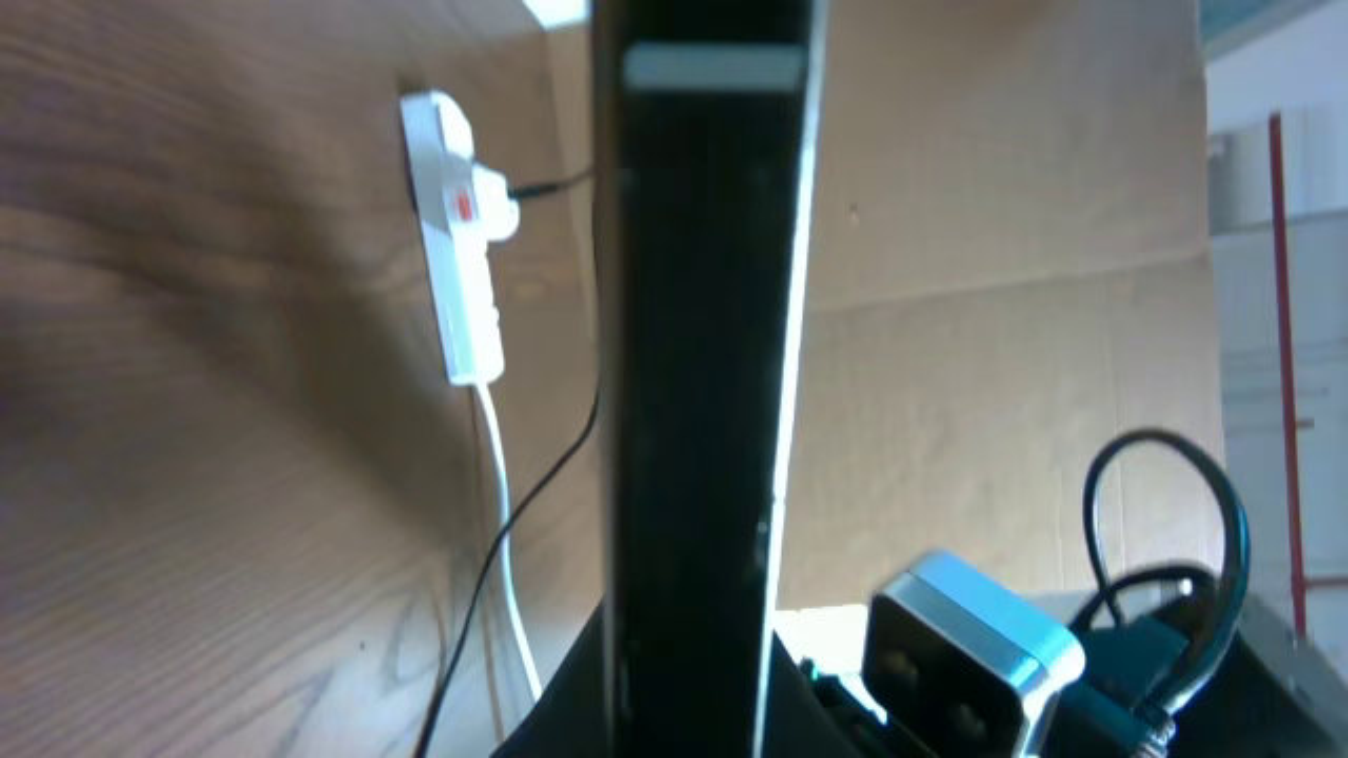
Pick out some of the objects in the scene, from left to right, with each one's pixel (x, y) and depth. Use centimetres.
white power plug: [464, 205], 48.5 cm
brown cardboard sheet: [1009, 274], 87.5 cm

